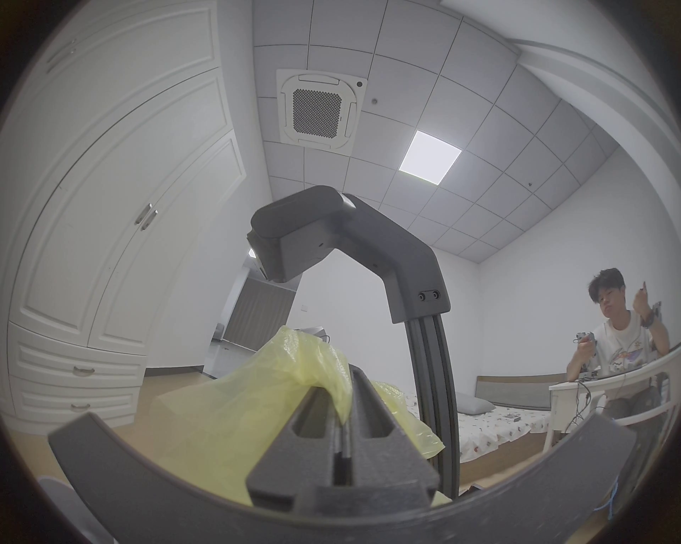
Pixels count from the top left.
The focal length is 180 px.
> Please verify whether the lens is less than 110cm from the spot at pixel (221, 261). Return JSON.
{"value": false}
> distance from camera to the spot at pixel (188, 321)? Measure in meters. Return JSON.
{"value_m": 1.615}
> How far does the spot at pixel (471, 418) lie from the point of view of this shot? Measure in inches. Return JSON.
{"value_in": 49.6}
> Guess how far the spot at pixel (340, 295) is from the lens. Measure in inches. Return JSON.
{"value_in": 101.3}
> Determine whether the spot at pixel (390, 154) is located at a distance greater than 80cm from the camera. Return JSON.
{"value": true}
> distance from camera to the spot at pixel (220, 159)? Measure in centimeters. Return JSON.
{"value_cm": 86.9}
